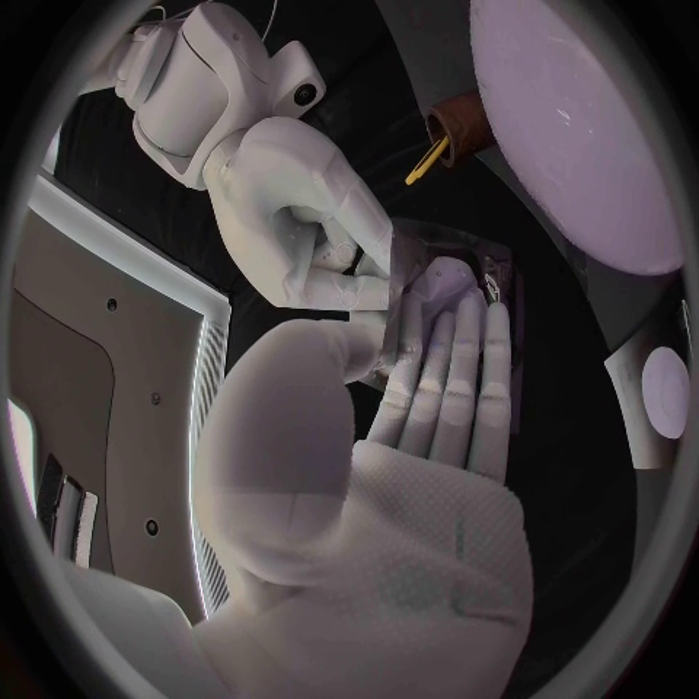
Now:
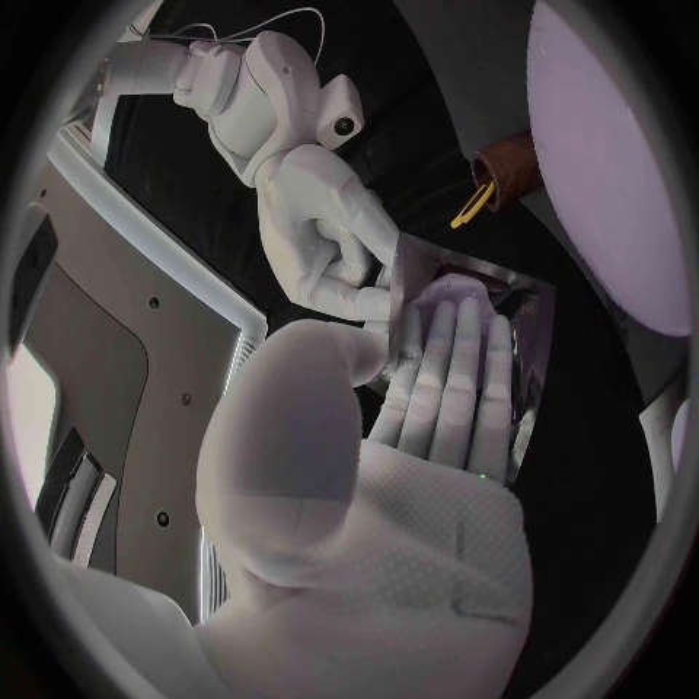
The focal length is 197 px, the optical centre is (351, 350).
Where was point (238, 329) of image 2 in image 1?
[200, 316]
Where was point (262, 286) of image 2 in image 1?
[221, 267]
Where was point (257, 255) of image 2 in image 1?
[213, 237]
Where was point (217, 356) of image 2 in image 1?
[182, 347]
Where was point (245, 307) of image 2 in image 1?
[205, 292]
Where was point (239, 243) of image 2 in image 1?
[194, 226]
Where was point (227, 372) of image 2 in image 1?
[194, 361]
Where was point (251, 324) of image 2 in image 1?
[213, 308]
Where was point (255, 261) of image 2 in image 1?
[212, 241]
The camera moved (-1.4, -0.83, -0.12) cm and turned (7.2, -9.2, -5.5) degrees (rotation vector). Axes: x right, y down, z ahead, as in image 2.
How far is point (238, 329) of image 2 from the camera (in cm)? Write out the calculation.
Match in image 1: (200, 316)
Lens distortion: too large to triangulate
Depth by eye ≈ 131.3 cm
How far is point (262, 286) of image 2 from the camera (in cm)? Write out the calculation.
Match in image 1: (221, 267)
Lens distortion: too large to triangulate
Depth by eye ≈ 133.3 cm
